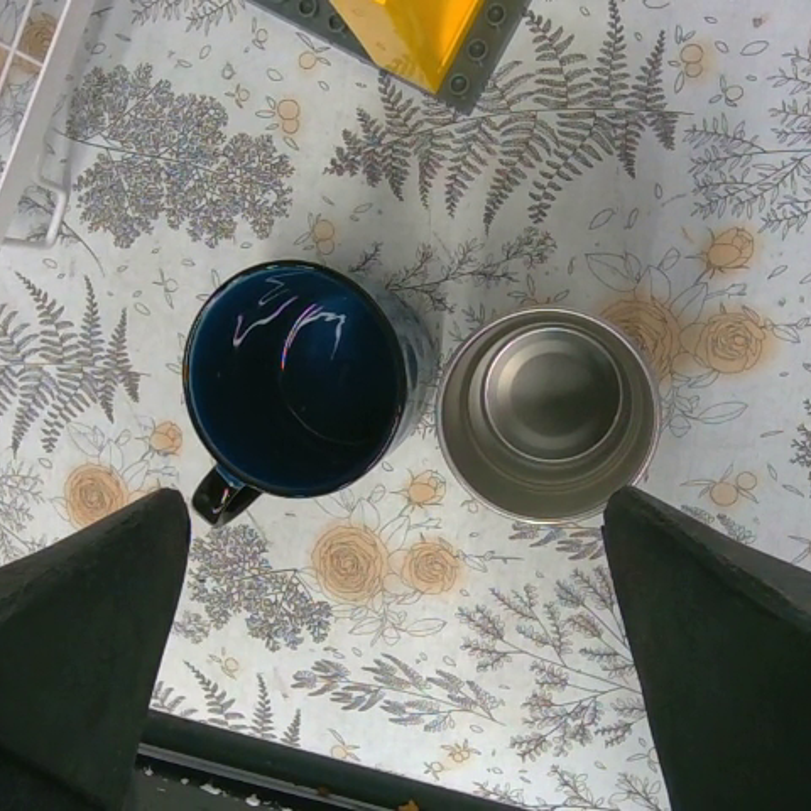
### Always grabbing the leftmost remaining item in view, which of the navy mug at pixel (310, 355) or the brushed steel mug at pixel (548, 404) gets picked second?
The brushed steel mug

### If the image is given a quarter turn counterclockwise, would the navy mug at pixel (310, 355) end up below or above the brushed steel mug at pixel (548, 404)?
Below

